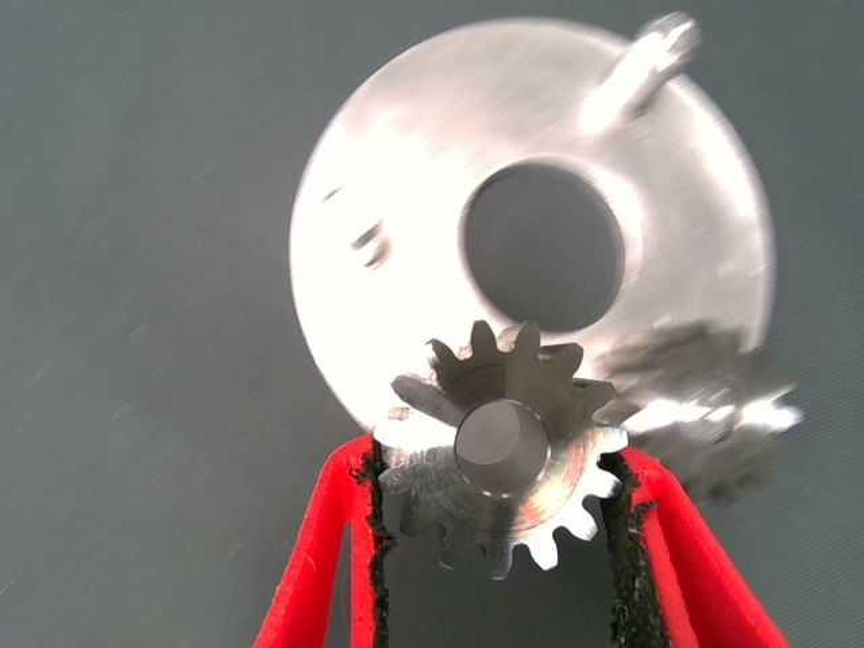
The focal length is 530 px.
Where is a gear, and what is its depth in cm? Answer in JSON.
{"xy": [473, 482], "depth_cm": 8.4}
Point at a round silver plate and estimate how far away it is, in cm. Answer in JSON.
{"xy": [488, 97], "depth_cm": 14.7}
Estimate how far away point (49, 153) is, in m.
0.14
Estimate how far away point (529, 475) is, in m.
0.08
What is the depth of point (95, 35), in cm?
14.1
